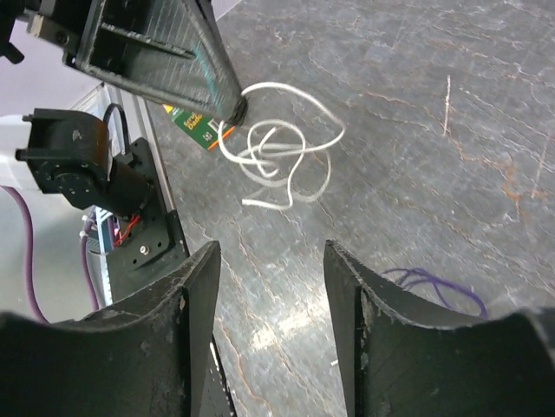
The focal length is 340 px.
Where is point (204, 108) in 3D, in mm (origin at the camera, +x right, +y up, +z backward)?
(-33, 46, -153)

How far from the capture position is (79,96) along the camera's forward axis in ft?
2.076

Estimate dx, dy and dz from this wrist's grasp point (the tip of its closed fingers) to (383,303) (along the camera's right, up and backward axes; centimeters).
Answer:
(2.8, -0.4, 6.8)

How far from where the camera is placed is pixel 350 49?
39.9 centimetres

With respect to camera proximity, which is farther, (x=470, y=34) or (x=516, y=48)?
(x=470, y=34)

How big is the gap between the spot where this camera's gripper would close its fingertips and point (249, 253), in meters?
0.211

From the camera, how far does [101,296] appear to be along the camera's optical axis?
424 mm

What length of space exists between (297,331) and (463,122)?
24.4cm

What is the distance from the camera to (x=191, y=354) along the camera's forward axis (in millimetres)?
93

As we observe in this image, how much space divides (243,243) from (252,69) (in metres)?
0.247

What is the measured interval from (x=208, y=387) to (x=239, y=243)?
0.142 meters

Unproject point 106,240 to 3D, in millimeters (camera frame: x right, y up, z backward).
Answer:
(-233, -43, -462)

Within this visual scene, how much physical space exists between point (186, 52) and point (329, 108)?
0.252 meters

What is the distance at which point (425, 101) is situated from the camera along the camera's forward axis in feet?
1.092

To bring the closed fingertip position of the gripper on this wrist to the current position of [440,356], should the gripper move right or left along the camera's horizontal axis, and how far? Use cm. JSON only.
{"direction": "right", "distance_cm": 2.6}

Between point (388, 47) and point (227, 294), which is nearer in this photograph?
point (227, 294)

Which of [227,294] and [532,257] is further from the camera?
[227,294]

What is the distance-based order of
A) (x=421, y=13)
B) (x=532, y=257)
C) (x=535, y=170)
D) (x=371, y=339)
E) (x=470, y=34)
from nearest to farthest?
(x=371, y=339)
(x=532, y=257)
(x=535, y=170)
(x=470, y=34)
(x=421, y=13)

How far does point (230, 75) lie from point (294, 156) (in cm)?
22.8

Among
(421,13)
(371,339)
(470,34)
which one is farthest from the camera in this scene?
(421,13)

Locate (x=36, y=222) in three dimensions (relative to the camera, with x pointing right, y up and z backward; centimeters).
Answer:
(-39.3, -2.3, -55.1)

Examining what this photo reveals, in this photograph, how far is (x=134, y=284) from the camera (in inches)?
15.85

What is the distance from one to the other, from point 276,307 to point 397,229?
13.3 cm

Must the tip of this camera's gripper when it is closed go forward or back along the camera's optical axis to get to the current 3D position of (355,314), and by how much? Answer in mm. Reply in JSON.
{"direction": "back", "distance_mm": 58}

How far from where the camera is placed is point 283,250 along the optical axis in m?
0.340

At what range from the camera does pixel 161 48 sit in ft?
0.517

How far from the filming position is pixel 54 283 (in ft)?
1.558
